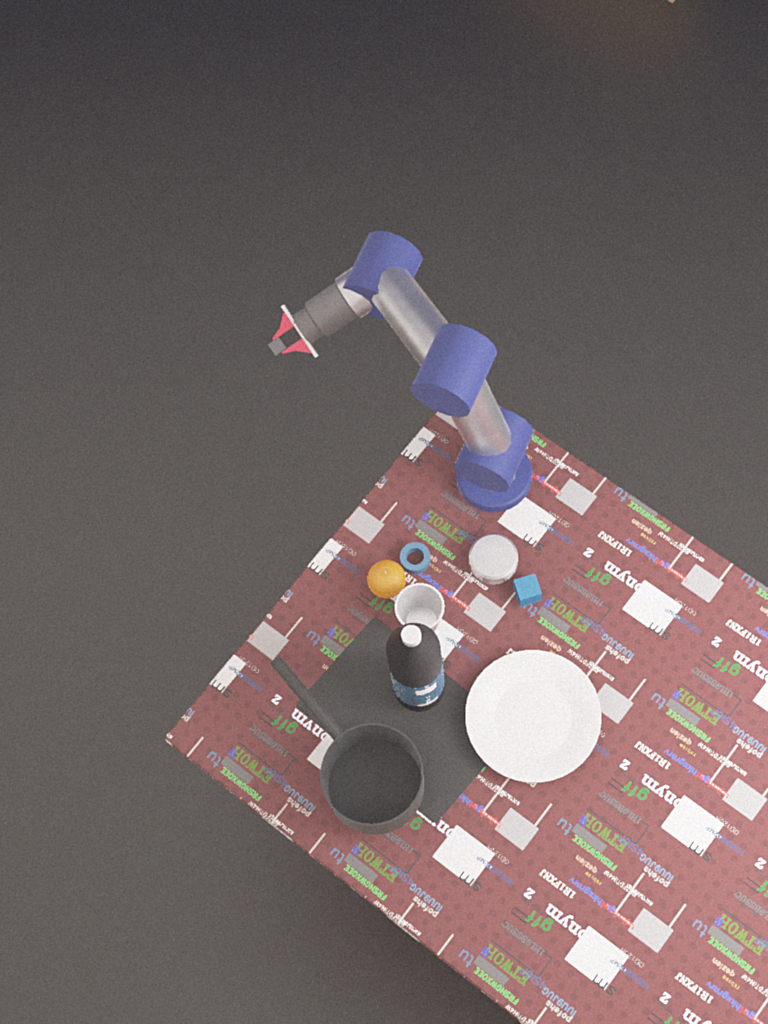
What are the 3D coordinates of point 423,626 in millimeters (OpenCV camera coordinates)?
(63, 183, 2753)

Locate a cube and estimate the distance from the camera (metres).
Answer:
[527, 590], 2.982 metres

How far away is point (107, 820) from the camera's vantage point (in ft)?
12.190

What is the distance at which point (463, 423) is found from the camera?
2.823 meters

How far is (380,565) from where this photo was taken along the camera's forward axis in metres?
2.994

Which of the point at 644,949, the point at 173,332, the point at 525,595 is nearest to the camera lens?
the point at 644,949

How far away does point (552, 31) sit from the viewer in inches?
172.01

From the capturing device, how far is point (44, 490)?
13.127 feet

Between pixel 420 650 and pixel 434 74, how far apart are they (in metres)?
2.103

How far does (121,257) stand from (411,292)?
1.562m

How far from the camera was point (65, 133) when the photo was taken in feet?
14.264

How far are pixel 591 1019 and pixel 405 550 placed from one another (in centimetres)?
84.8

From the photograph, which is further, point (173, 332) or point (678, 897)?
point (173, 332)

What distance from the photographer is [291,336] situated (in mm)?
4105

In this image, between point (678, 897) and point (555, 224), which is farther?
point (555, 224)

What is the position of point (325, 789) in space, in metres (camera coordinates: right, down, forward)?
(-0.097, 0.459, 2.855)

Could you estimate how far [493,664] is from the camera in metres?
2.952

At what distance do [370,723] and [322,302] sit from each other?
71.1cm
